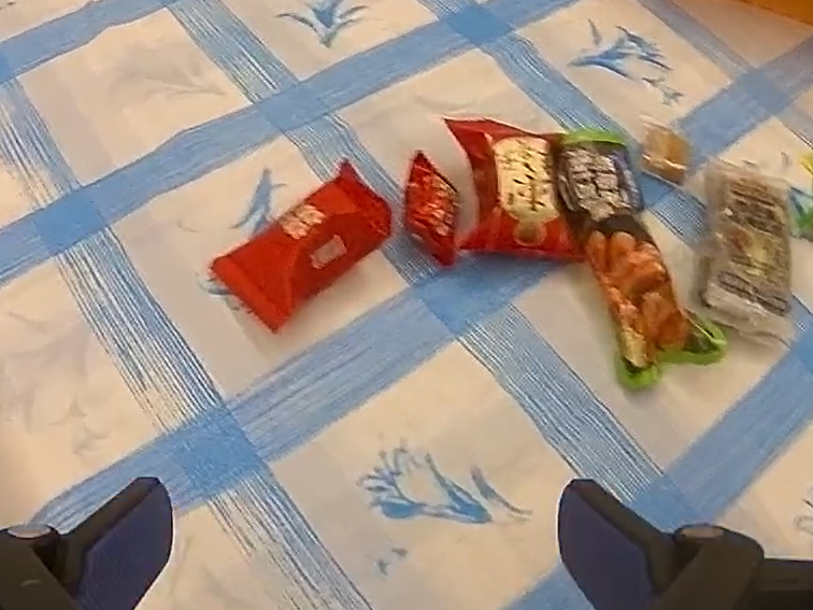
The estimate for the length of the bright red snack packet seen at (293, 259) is 6.4 cm.
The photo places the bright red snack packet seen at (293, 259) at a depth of 28.9 cm.
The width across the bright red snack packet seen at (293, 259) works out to 3.1 cm.
